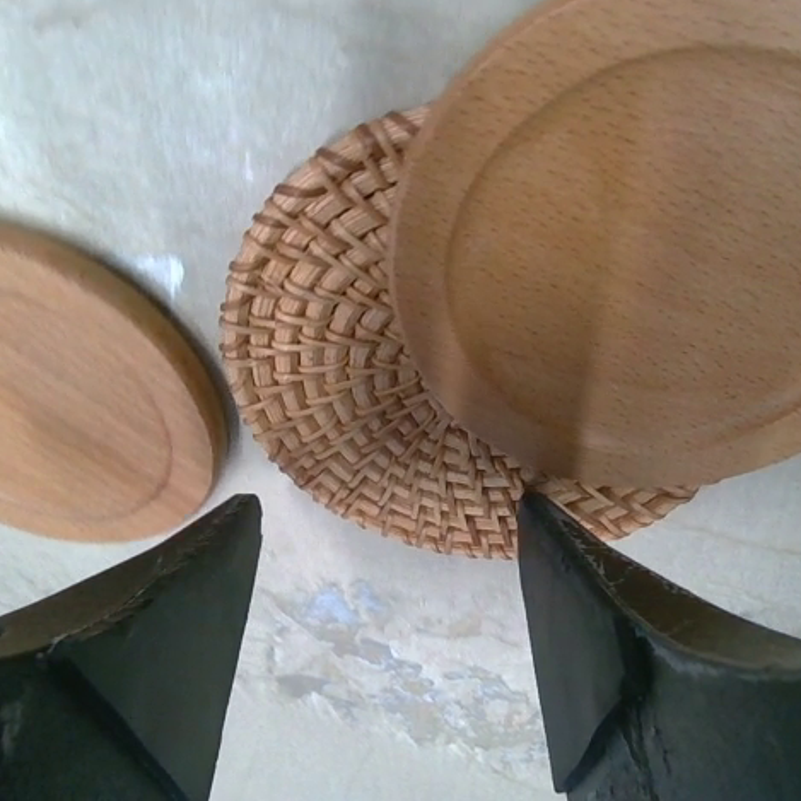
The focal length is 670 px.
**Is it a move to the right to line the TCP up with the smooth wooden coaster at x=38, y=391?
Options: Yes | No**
No

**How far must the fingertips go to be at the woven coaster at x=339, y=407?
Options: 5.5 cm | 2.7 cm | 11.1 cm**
2.7 cm

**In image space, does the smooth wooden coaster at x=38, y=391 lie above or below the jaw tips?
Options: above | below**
above

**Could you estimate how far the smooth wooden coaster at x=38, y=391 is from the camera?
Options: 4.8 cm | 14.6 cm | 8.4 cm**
14.6 cm

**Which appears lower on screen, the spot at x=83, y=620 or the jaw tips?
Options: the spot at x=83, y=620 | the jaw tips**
the spot at x=83, y=620

